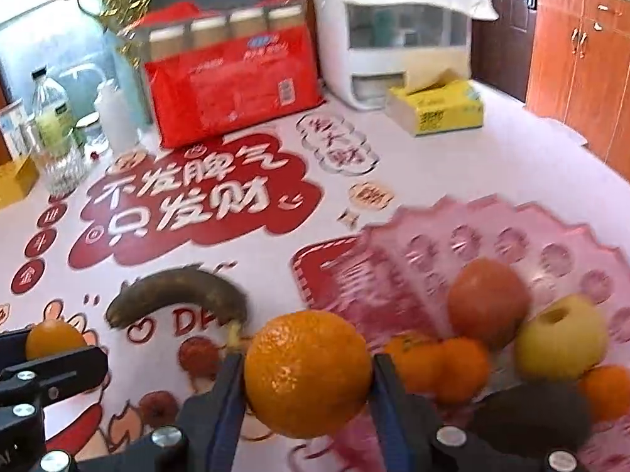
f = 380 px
Compared with the larger orange at pixel <307, 370>, is the pink fruit tray at pixel <387, 277> down or up in the picture?
=> up
Is the larger orange at pixel <307, 370> narrow enough for a 5.9 cm grip?
=> yes
What depth direction, closer to the camera or farther from it, takes the pink fruit tray at pixel <387, 277> to the larger orange at pixel <307, 370>?
=> closer
